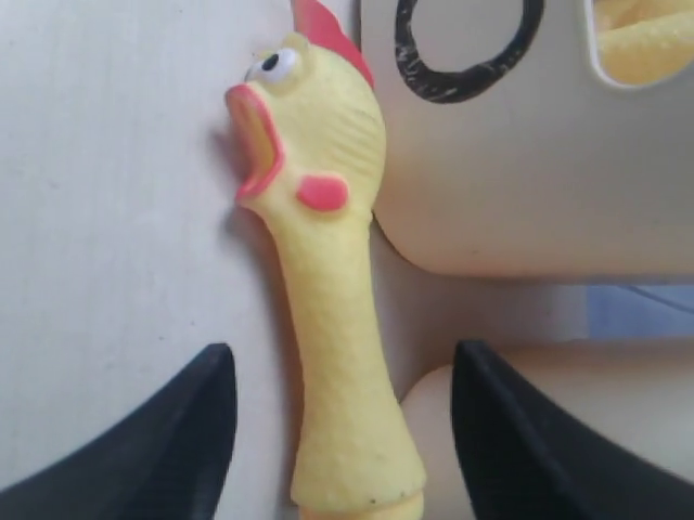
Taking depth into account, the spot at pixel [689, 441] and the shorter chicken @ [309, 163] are 127 millimeters apart.
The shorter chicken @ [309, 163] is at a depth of 163 millimeters.
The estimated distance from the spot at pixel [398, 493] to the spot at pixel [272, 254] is 81 millimeters.
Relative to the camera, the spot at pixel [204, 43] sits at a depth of 168 millimeters.
